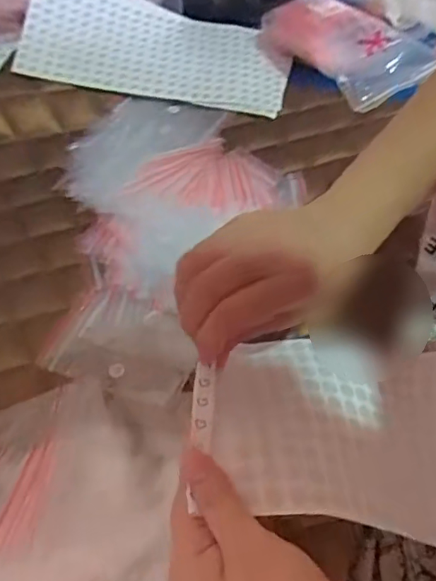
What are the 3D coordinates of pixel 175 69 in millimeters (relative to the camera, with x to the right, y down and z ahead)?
(-41, -216, 538)

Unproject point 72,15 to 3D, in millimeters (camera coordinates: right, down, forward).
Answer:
(-146, -274, 556)

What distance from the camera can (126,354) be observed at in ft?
1.152

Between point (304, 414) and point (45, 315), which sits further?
point (45, 315)

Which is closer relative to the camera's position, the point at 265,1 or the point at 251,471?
the point at 251,471

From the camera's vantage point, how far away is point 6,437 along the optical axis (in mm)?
318

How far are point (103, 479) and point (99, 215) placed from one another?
203 mm

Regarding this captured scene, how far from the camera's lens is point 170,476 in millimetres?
296

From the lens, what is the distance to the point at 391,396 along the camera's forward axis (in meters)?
0.319

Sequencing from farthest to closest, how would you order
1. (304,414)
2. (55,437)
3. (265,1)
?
(265,1) > (55,437) > (304,414)

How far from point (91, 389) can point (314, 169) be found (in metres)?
0.273

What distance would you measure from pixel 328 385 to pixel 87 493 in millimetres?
154

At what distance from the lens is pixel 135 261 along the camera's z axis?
0.390m

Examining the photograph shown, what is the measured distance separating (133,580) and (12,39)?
518 millimetres

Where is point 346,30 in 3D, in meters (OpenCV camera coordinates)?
(0.123, -0.245, 0.519)

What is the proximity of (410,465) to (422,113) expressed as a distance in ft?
0.741

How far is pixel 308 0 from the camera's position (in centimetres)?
56.4

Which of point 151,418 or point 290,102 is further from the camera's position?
point 290,102

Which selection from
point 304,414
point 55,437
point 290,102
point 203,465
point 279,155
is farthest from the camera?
point 290,102

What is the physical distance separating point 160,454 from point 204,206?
0.658 feet

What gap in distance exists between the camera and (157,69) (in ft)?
1.772

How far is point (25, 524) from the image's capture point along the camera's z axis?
27.8cm

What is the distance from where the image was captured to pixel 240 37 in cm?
58.0
